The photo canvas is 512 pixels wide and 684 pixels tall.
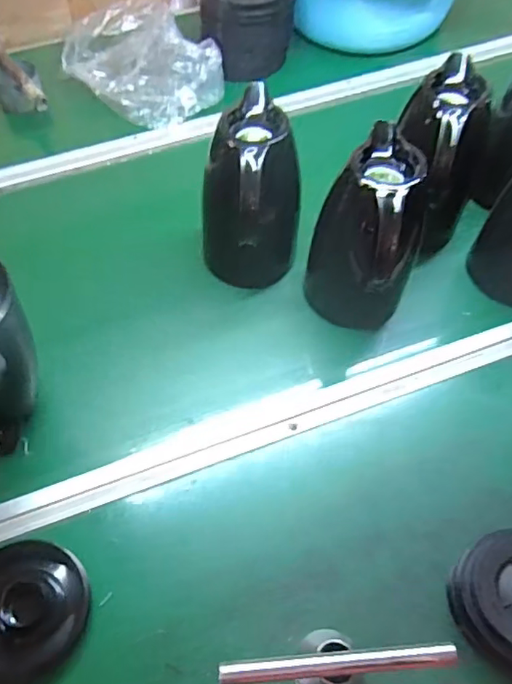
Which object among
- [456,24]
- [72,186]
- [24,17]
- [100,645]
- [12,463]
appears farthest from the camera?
[24,17]

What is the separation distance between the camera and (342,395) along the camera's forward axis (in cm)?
65.7

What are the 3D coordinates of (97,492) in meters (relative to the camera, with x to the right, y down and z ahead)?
(-0.176, 0.167, 0.582)

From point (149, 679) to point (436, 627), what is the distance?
0.280 meters

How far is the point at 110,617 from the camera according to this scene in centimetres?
50.3

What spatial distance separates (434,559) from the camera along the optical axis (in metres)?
0.550

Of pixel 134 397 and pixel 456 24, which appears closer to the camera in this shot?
pixel 134 397

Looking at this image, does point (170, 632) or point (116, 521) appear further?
point (116, 521)

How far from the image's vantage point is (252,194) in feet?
1.990

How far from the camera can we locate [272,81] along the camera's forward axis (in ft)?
3.607

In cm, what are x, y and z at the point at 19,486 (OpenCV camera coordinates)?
(-27.7, 17.0, 60.8)

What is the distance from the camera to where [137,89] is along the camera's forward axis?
0.986 meters

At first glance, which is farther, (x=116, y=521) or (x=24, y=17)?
(x=24, y=17)

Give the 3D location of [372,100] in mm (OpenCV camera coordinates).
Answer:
(173, -362, 905)

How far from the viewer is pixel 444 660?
45.2 cm

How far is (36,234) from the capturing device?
0.933 m

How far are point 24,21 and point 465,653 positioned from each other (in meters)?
1.661

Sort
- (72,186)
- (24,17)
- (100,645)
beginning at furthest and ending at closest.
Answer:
(24,17)
(72,186)
(100,645)

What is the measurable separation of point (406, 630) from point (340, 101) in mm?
760

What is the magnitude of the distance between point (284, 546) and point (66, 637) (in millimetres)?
234

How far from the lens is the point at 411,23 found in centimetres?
107.0

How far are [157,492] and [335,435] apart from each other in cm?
21.2

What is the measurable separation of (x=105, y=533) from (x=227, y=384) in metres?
0.230
